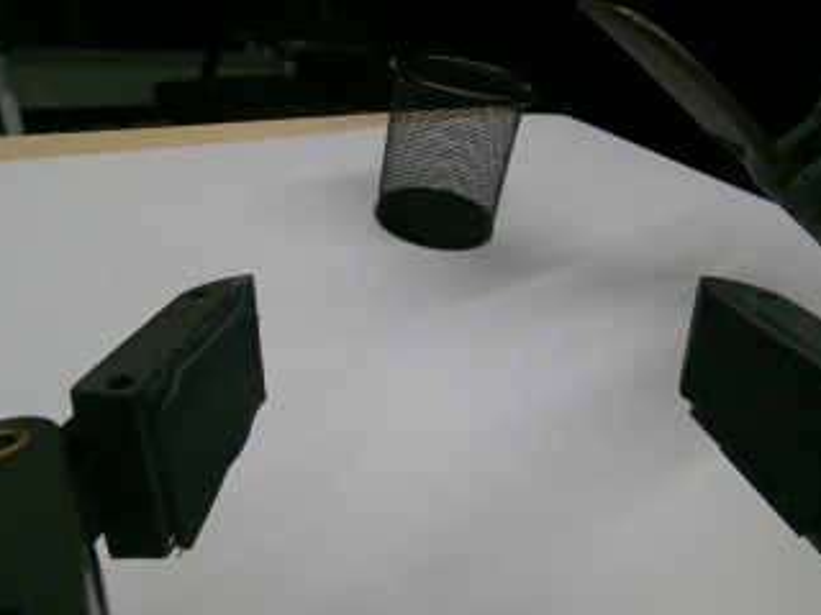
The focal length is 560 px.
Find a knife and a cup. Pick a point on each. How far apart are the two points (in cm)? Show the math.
Knife: pixel (717, 116), depth: about 24.3 cm
Cup: pixel (447, 149), depth: about 32.2 cm
Offset across the image: about 11.7 cm
Depth offset = 32.2 - 24.3 = 7.9 cm
Total distance = sqrt(offset across the image^2 + depth offset^2) = sqrt(11.7^2 + 7.9^2) = 14.1 cm
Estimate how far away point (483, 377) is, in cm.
26.4
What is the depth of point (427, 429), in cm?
23.1
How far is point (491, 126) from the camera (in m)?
0.318
